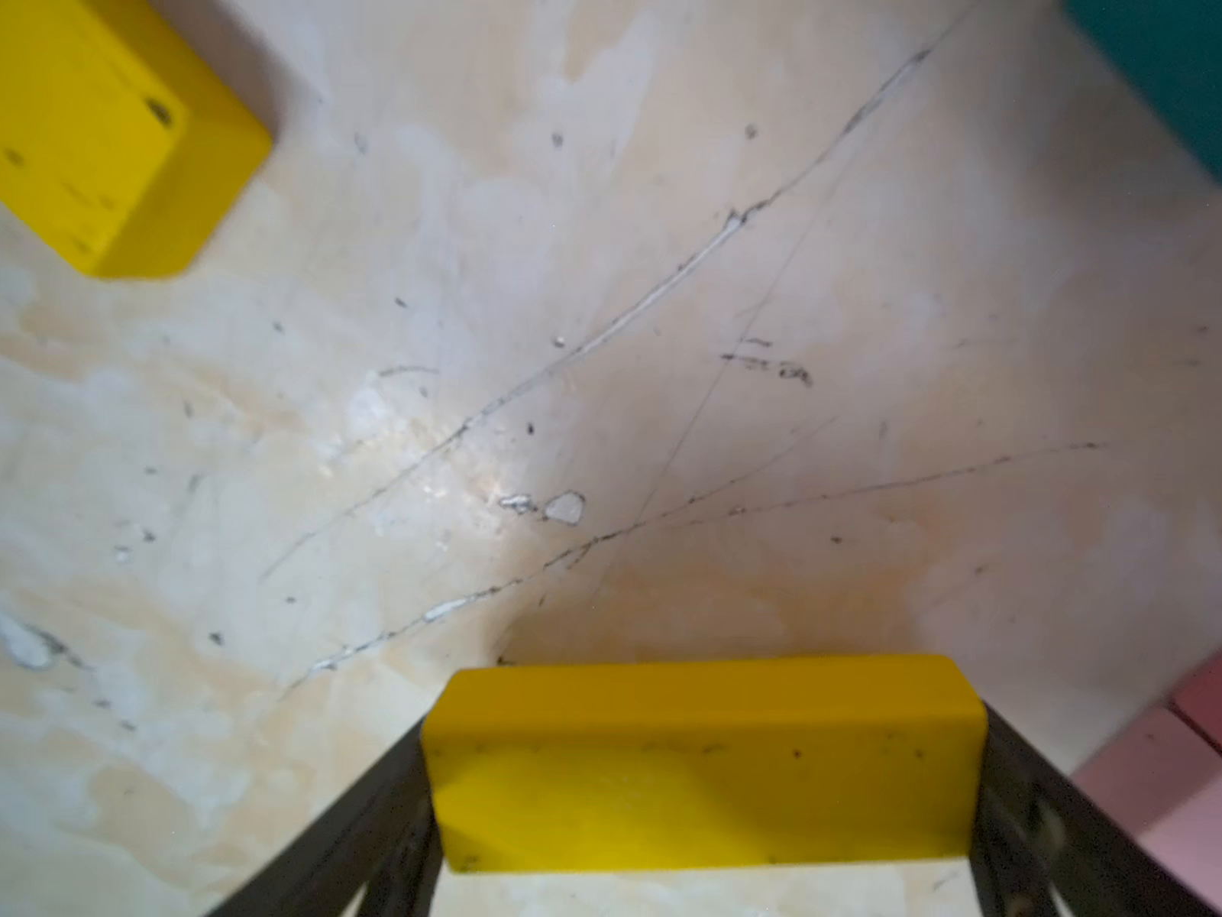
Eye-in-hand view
how big is the flat yellow bar lengthwise
Report lengths in centimetres. Roughly is fine.
around 9 centimetres
